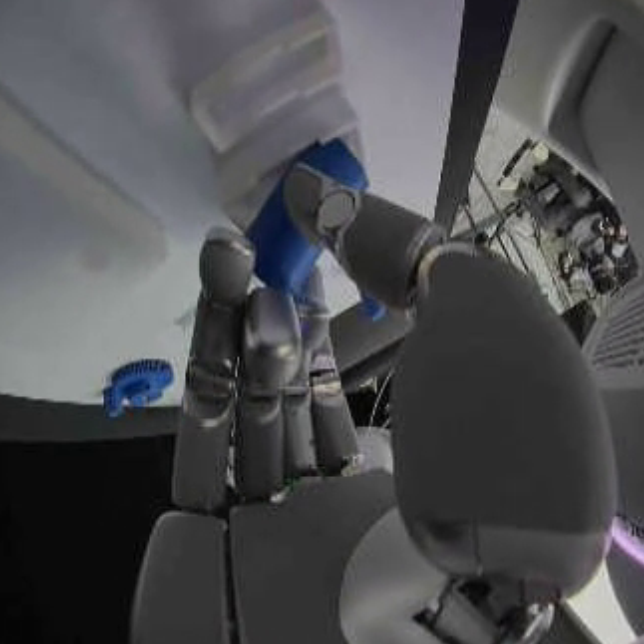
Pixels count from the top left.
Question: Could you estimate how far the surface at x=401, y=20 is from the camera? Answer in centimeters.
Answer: approximately 7.8 cm

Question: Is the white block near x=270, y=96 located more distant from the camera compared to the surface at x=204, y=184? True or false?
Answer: false

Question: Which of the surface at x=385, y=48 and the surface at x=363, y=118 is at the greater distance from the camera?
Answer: the surface at x=363, y=118

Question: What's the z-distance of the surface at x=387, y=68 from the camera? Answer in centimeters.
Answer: approximately 9.6 cm

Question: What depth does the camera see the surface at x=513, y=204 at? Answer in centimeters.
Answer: approximately 204.5 cm

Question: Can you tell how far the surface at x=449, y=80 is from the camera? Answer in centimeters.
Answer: approximately 10.8 cm

